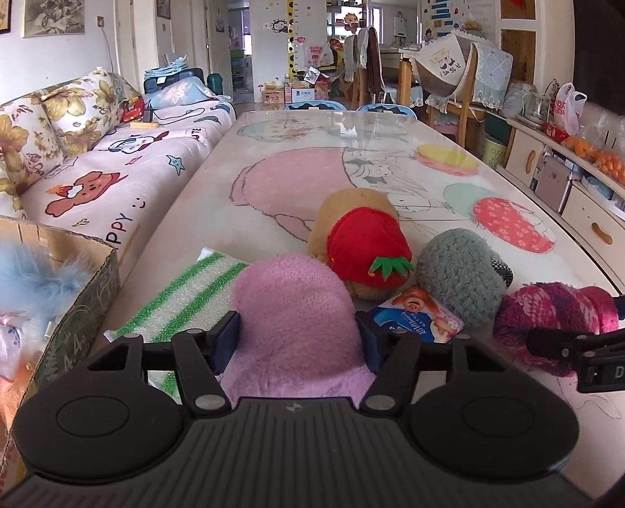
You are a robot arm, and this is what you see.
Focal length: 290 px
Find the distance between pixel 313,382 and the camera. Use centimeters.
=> It's about 10.8 centimeters away.
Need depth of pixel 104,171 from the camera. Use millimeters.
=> 737 millimeters, roughly.
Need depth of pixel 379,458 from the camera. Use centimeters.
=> I'd estimate 4.2 centimeters.
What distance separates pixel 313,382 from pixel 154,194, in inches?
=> Roughly 23.0 inches in a straight line.
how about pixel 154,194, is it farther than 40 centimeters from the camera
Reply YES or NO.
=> YES
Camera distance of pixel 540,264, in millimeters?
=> I'd say 222 millimeters.
